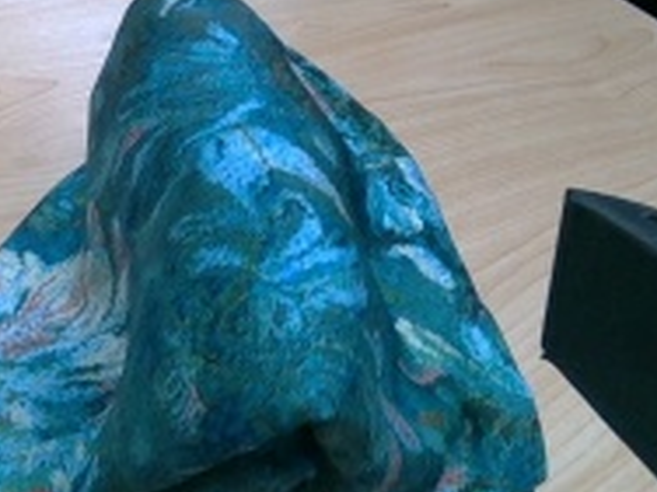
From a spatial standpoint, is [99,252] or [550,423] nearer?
[99,252]

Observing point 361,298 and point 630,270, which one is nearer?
point 630,270

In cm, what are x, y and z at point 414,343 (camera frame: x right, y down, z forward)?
(1.9, 2.2, 18.5)

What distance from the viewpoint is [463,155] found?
34.8cm

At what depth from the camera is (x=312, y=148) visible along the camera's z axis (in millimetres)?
155

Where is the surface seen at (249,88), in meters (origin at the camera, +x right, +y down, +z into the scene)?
(-0.017, -0.033, 0.159)

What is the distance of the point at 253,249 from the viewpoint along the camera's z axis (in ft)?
0.435

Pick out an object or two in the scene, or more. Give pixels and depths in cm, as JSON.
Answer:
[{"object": "cloth", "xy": [242, 294], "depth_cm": 12.8}]

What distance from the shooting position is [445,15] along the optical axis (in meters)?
0.441

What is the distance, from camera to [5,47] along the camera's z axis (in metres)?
0.312

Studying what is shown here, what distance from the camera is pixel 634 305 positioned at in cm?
9.1

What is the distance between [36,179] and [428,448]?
17.8 centimetres

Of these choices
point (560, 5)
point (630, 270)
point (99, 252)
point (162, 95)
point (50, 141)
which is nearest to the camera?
point (630, 270)

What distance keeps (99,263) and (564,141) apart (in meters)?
0.259

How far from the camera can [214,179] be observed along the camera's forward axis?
142 millimetres

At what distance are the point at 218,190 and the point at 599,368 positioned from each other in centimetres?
7.1

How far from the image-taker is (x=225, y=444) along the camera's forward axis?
0.399 feet

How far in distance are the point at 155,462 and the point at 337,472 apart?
3.1 cm
